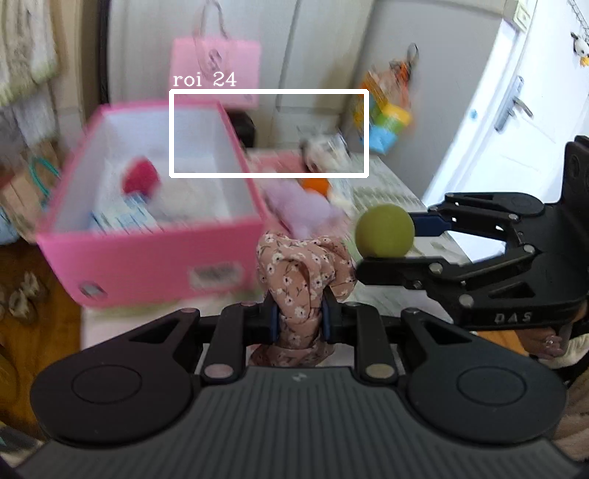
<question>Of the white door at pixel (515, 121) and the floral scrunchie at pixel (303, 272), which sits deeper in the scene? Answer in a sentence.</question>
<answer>The white door is more distant.</answer>
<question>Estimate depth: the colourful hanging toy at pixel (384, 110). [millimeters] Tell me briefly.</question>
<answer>Roughly 825 mm from the viewpoint.</answer>
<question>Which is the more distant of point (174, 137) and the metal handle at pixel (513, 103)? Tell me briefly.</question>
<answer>the metal handle at pixel (513, 103)</answer>
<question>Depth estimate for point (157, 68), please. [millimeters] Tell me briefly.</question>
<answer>About 777 mm from the camera.</answer>
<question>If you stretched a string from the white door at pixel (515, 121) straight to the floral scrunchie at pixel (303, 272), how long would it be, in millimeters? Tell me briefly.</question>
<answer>Estimated: 1031 mm.</answer>
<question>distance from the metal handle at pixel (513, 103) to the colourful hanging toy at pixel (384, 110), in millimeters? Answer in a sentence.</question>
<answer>It comes to 468 mm.</answer>
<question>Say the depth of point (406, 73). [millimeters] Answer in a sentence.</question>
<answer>It's 803 mm away.</answer>
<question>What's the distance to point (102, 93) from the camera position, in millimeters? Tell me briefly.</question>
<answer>Estimated at 589 mm.</answer>
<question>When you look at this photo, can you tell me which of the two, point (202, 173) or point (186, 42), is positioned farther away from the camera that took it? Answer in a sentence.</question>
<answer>Point (186, 42) is the more distant one.</answer>
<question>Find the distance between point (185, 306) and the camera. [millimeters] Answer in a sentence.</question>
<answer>Point (185, 306) sits about 256 mm away.</answer>
